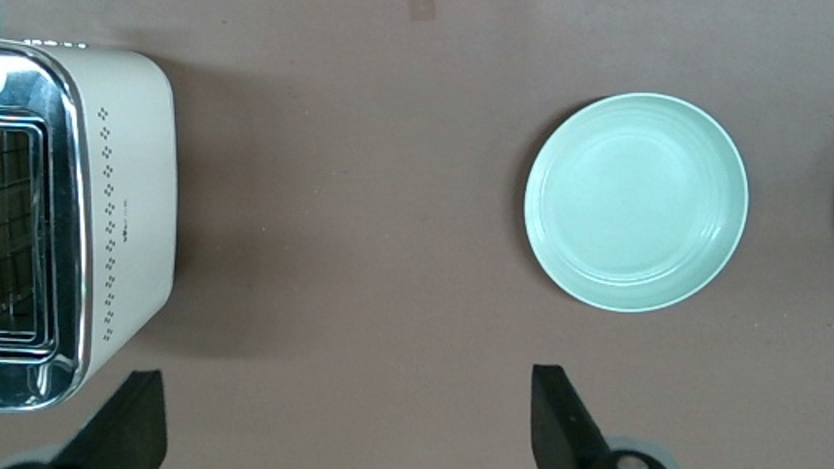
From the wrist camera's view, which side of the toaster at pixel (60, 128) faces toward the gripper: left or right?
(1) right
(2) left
(1)
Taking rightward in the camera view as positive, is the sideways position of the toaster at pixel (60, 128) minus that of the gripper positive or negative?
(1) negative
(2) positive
(1)
